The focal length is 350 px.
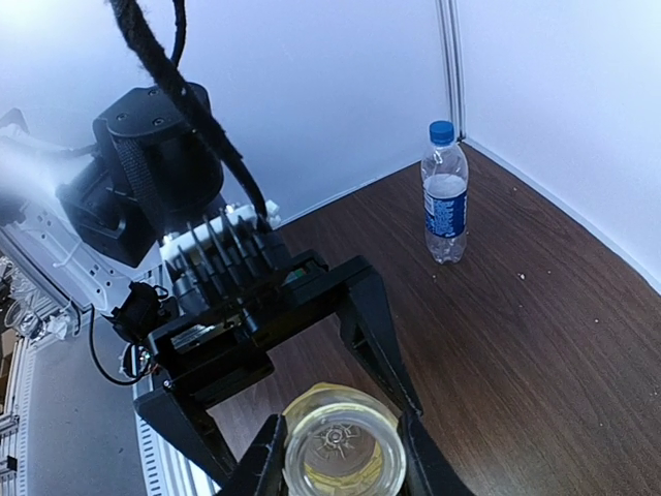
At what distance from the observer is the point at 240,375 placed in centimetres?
18.2

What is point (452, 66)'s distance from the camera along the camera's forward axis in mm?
679

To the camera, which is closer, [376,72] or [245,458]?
[245,458]

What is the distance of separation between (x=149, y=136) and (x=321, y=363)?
405 mm

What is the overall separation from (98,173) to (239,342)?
17.2cm

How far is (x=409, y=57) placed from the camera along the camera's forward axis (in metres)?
0.646

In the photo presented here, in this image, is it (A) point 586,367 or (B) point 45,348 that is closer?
(A) point 586,367

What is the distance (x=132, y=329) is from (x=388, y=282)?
0.399m

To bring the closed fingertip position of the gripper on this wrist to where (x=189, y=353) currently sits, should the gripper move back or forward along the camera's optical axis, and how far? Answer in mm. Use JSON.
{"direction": "forward", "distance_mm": 68}

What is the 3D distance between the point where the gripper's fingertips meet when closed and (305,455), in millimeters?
18

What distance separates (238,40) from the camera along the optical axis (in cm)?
49.9

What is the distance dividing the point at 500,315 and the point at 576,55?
0.423 metres

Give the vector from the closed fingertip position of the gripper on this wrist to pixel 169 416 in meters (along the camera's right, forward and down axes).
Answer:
(-0.074, 0.038, 0.020)

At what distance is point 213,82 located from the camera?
0.525 meters

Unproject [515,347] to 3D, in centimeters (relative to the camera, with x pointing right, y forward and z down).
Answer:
(24.4, 41.9, 13.8)

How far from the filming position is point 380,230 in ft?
2.063

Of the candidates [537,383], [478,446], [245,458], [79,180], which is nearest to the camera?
[245,458]

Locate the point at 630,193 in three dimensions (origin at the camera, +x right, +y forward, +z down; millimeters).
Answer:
(470, 417, -83)

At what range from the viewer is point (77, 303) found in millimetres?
645

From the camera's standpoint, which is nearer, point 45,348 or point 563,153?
point 563,153

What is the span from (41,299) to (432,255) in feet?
3.108

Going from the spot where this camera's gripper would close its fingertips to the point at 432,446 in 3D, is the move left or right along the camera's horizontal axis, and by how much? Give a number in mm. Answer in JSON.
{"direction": "right", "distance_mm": 21}

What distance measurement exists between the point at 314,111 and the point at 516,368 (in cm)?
55.7

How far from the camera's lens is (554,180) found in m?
0.579

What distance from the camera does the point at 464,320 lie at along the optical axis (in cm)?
46.9

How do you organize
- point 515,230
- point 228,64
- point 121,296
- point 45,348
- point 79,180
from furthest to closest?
point 45,348
point 515,230
point 228,64
point 121,296
point 79,180

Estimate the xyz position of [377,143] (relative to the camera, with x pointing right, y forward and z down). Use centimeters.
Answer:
(9.2, 74.4, -22.5)
